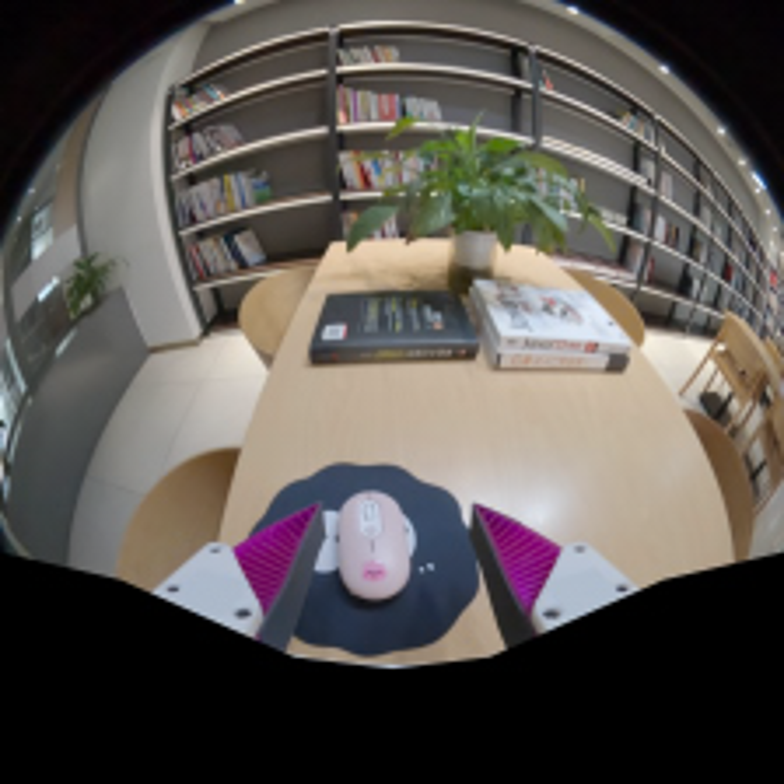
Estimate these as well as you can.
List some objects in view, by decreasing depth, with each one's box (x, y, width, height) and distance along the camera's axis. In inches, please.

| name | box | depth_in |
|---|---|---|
| white book | [234, 231, 32, 35] | 65.8 |
| wooden chair | [238, 266, 77, 102] | 29.3 |
| wooden chair | [567, 270, 77, 76] | 29.1 |
| black book | [312, 290, 168, 74] | 18.1 |
| white book | [472, 280, 158, 74] | 17.5 |
| green potted plant | [346, 116, 270, 178] | 15.4 |
| wooden chair | [116, 448, 122, 144] | 13.2 |
| black mouse pad | [256, 466, 224, 192] | 9.3 |
| pink computer mouse | [336, 490, 74, 112] | 9.0 |

